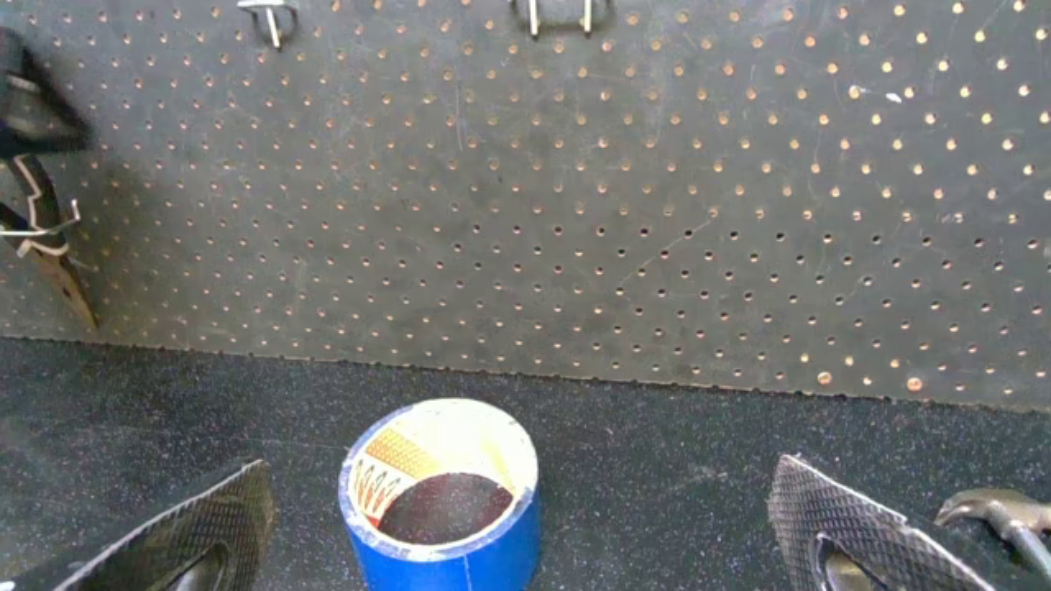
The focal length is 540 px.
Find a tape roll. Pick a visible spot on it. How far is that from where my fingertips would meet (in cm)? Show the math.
Where the fingertips would meet: pixel (524, 465), depth ≈ 9.9 cm
Tape roll: pixel (450, 437), depth ≈ 27.9 cm
Forward = object depth − fingertip depth = 27.9 − 9.9 = 18.0 cm
Right of the fingertips ≈ -3.8 cm
Down from the fingertips ≈ 4.0 cm
Straight-line distance = √(forward² + right² + down²) = √(18.0² + (-3.8)² + 4.0²) = 18.8 cm
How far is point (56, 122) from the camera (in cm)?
31.3
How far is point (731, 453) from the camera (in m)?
0.296
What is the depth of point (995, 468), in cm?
27.8
